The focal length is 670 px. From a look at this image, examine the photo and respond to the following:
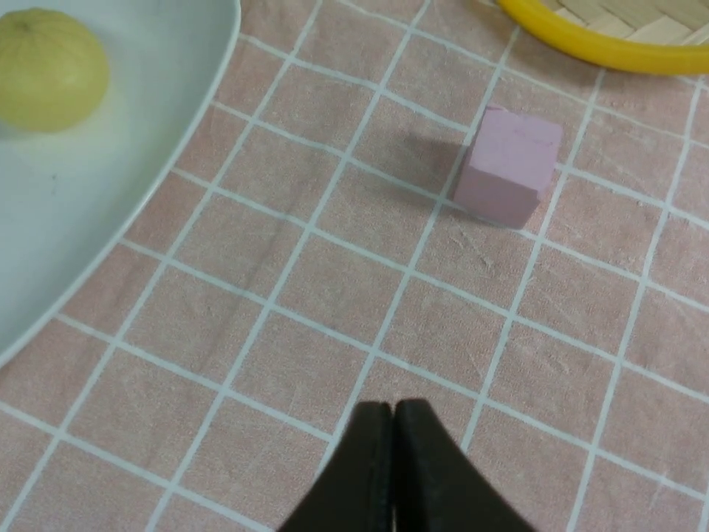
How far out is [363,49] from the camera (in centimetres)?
33.8

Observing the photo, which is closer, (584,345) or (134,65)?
(584,345)

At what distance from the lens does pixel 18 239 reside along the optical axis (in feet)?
0.932

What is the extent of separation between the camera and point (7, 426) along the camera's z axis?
259mm

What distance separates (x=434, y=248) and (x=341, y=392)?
0.077 meters

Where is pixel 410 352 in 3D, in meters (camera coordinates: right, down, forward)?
(0.024, 0.036, 0.279)

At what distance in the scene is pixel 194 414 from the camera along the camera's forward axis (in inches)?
10.41

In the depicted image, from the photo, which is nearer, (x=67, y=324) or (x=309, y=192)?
(x=67, y=324)

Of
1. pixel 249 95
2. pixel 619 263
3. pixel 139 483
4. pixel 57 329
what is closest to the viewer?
pixel 139 483

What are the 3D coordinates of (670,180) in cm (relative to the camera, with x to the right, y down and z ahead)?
(15.0, -4.1, 31.9)

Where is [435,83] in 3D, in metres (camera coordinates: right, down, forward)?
(0.040, -0.090, 0.333)

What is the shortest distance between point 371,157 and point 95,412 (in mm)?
162

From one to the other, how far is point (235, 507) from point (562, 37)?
0.264 m

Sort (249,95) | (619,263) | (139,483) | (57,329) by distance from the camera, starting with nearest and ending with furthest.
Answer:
(139,483) → (57,329) → (619,263) → (249,95)

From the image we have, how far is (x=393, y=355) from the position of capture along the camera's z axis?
0.278 m

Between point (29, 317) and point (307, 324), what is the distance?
0.108 meters

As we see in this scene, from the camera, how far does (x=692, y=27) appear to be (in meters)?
0.331

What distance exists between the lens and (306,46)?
33.7 cm

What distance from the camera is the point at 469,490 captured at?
83 mm

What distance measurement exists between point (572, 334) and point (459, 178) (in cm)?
8.7

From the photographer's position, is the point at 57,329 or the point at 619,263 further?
the point at 619,263

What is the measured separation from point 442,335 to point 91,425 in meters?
0.144

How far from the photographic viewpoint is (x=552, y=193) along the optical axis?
313 mm
